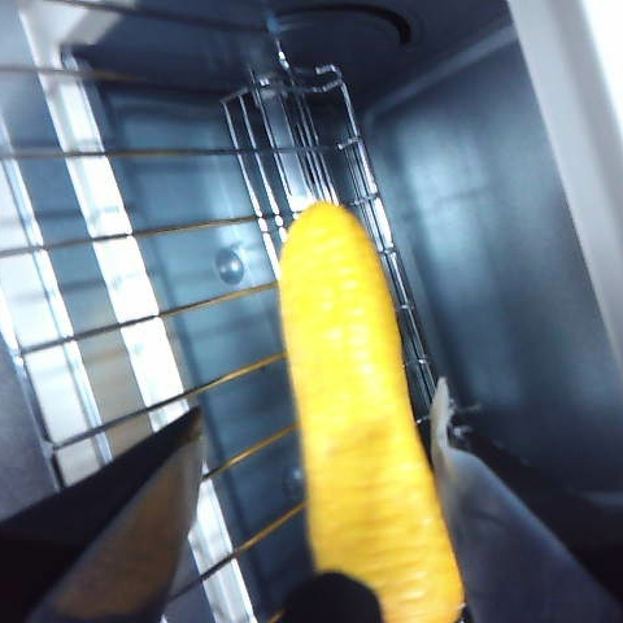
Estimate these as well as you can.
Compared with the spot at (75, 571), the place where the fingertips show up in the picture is higher.
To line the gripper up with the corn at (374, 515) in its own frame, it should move 1.4 centimeters right and 3.5 centimeters down.
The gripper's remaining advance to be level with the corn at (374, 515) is 1.0 centimeters.
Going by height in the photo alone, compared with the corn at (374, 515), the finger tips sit higher.
